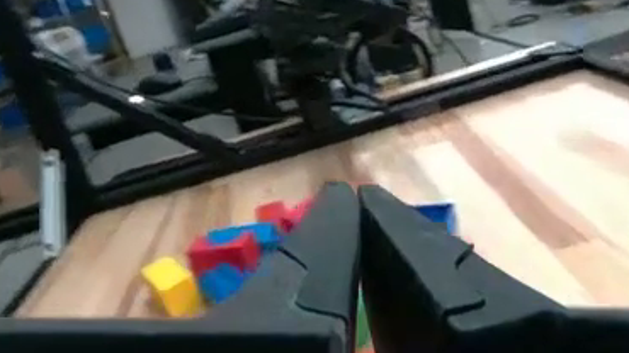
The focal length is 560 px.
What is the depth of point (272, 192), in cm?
67.0
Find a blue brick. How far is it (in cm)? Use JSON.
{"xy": [266, 233], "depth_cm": 52.8}
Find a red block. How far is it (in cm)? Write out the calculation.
Position in the image: (238, 253)
Edge pixels: (189, 257), (259, 250)
Size in the image = sqrt((259 - 189)^2 + (257 - 250)^2) = 70 px
True size ≈ 6.5 cm
Distance from the camera = focal length * true size / size in the image = 560 * 6.5 / 70 = 52.0 cm
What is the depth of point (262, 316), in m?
0.058
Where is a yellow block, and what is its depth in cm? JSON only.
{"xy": [170, 279], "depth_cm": 47.6}
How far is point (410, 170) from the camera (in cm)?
61.3
